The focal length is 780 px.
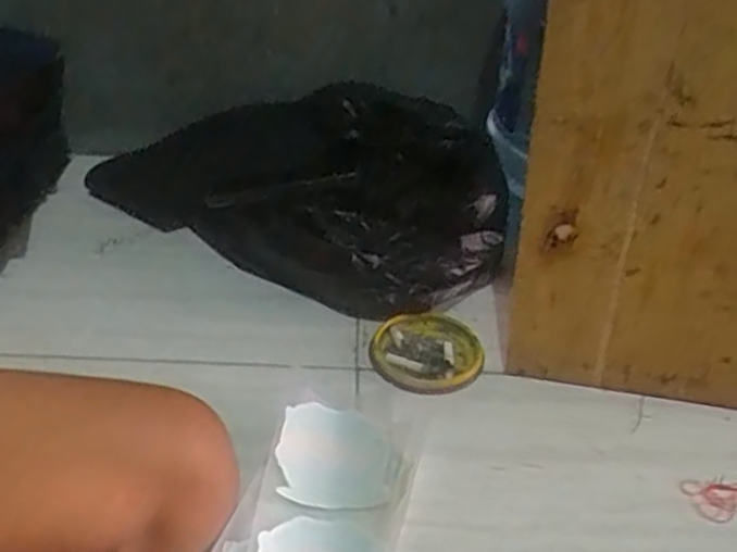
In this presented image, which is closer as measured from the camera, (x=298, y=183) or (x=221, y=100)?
(x=298, y=183)

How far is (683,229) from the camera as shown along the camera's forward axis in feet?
2.151

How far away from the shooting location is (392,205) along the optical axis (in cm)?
76.1

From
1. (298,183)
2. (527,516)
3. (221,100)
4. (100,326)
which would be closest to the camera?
(527,516)

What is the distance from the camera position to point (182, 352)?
27.54 inches

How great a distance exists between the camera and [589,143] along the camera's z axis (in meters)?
0.639

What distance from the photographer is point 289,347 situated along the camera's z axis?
716 mm

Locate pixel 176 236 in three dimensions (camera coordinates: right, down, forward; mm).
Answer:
(-215, -45, 874)

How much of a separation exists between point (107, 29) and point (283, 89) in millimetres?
279

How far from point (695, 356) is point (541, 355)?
0.422 feet

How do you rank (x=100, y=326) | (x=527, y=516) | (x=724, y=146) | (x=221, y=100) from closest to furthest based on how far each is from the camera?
(x=527, y=516) < (x=724, y=146) < (x=100, y=326) < (x=221, y=100)

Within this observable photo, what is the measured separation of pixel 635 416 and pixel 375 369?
8.89 inches

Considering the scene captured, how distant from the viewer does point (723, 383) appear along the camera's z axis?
670mm

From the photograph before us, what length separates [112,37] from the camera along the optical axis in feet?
3.331

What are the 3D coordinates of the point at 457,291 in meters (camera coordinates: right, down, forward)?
(0.086, 0.015, 0.753)

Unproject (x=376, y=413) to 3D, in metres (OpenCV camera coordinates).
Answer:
(0.007, 0.114, 0.646)

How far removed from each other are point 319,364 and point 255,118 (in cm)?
36.7

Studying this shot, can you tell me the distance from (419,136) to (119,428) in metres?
0.574

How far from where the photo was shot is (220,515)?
0.462 meters

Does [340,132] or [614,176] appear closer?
[614,176]

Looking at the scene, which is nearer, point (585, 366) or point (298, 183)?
point (585, 366)

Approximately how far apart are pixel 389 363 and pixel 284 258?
176 mm

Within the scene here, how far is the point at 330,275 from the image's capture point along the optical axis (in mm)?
758
